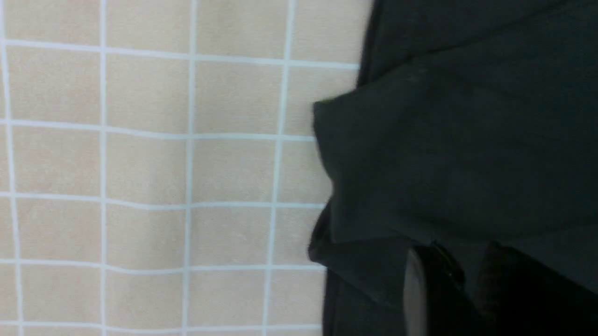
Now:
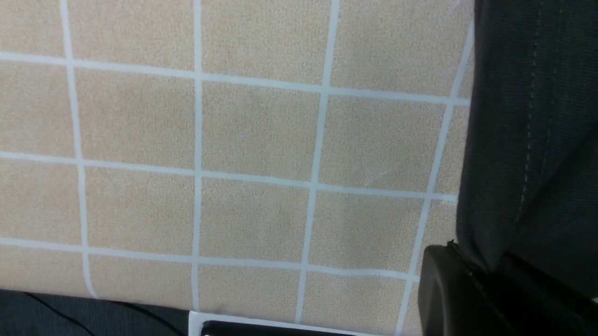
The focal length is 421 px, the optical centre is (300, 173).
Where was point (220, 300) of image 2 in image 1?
out of view
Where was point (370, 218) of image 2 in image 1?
out of view
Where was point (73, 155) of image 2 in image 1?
out of view
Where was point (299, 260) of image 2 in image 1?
out of view
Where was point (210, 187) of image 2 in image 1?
out of view
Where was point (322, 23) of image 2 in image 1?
out of view
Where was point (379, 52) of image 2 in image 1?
out of view
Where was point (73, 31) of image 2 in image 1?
out of view
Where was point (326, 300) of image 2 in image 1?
out of view
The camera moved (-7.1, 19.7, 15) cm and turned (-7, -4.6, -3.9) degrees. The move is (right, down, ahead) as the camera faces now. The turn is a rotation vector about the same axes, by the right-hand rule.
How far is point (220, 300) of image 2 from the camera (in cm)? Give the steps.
In image 1: out of view, so can't triangulate
Depth by eye ≈ 19.9 cm
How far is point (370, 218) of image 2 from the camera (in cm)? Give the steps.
In image 1: out of view, so can't triangulate
Depth by eye ≈ 18.2 cm
